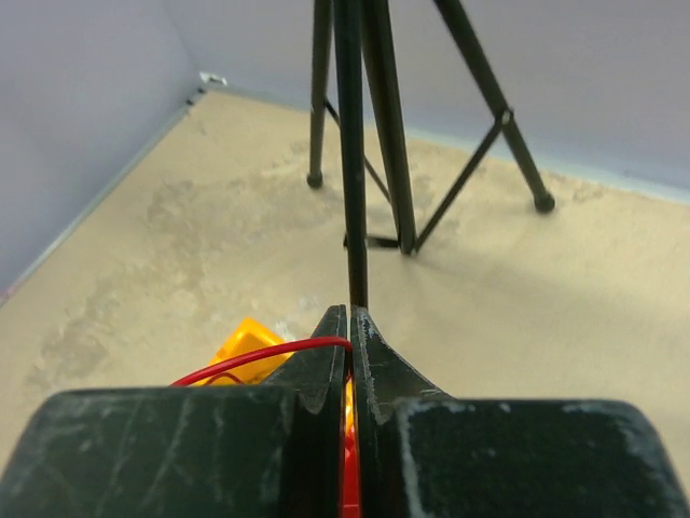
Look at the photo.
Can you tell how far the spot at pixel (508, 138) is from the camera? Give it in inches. Estimated at 13.0 inches.
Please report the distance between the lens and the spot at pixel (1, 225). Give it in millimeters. Looks like 534 millimeters.
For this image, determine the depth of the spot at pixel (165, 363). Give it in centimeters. I'd say 42.2 centimeters.
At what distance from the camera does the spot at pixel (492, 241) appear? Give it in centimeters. The camera is 42.5 centimeters from the spot at pixel (492, 241).
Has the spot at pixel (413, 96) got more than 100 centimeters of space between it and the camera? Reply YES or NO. NO.
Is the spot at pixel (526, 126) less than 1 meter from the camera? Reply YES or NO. YES.
